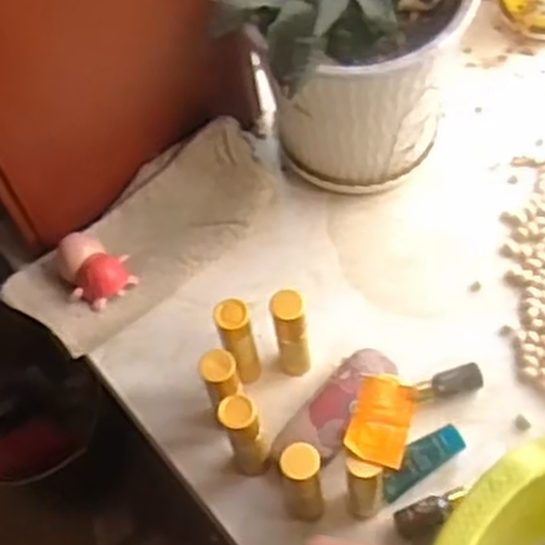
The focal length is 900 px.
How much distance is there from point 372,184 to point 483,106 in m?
0.179

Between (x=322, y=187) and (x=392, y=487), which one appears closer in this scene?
(x=392, y=487)

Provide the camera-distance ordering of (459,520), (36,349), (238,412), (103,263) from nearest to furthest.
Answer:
(459,520) → (238,412) → (103,263) → (36,349)

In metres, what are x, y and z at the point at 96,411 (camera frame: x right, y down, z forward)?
(-0.269, 0.213, 1.377)

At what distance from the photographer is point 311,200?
1039 millimetres

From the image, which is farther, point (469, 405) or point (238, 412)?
point (469, 405)

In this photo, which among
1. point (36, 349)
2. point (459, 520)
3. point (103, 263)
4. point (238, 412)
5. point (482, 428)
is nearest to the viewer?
point (459, 520)

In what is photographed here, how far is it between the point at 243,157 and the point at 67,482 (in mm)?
692

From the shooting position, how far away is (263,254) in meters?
1.016

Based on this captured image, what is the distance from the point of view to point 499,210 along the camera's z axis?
1.005 meters

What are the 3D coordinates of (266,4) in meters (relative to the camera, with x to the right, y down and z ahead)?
(-0.005, -0.251, 0.848)

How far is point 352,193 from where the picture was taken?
1.036 m

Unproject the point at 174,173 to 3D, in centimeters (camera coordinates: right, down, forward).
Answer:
(-10.8, -11.0, 100.5)

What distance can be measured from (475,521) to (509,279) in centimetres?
36.8

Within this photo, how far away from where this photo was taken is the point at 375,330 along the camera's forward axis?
0.957 m

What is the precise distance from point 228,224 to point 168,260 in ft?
0.267

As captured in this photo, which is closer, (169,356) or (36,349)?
(169,356)

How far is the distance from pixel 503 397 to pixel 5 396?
81.0 centimetres

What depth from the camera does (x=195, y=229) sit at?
101.8 centimetres

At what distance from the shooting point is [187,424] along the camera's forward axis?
892 mm

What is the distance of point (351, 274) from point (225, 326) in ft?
0.740

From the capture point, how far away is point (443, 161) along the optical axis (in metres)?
1.045

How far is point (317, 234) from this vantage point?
1.021 meters
